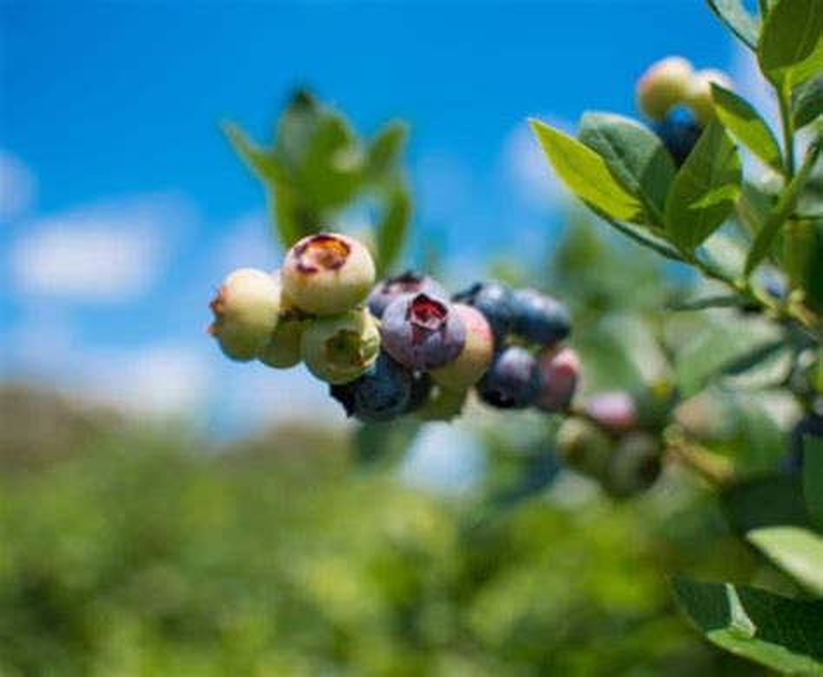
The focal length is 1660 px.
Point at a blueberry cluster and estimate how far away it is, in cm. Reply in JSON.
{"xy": [398, 334], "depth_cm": 25.9}
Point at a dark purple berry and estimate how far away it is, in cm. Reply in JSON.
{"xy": [377, 391], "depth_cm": 25.8}
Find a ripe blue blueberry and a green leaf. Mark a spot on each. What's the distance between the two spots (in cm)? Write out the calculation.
Ripe blue blueberry: at (422, 332), depth ≈ 25.7 cm
Green leaf: at (704, 190), depth ≈ 25.4 cm
Offset in the image plane ≈ 4.8 cm
Depth offset = 25.7 − 25.4 = 0.3 cm
Distance = √(offset in the image plane² + depth offset²) = √(4.8² + 0.3²) = 4.8 cm
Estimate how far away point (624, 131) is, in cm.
26.2
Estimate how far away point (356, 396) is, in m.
0.259
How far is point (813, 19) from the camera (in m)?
0.237
